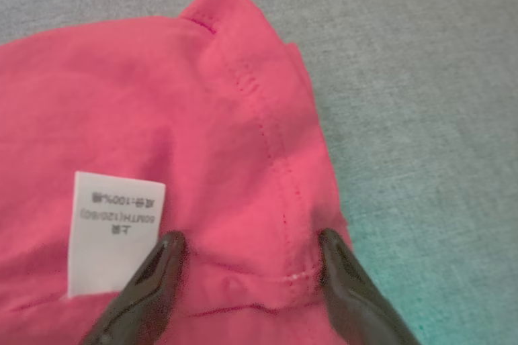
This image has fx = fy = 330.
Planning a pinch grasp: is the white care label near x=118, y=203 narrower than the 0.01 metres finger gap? nope
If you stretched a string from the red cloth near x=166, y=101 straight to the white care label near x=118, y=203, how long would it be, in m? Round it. Roughly 0.04 metres.
